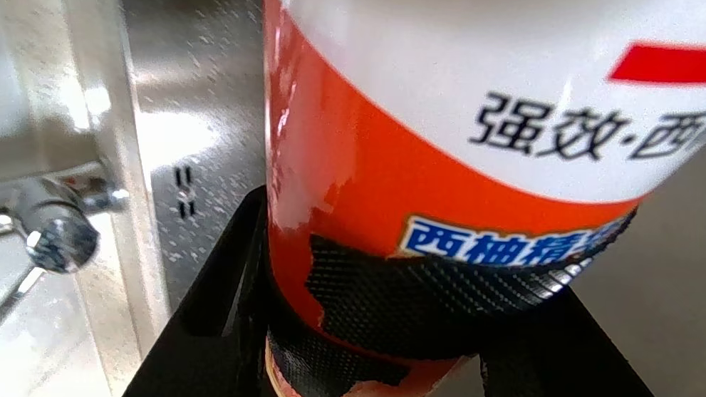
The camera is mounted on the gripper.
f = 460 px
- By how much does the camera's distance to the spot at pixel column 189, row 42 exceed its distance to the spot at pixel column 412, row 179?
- around 295 mm
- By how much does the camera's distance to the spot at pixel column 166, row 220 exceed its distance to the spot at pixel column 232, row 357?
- around 320 mm
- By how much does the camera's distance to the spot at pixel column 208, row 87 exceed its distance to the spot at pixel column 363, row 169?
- around 313 mm
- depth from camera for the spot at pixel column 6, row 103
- around 372 mm
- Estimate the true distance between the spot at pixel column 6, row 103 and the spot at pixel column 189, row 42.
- around 170 mm
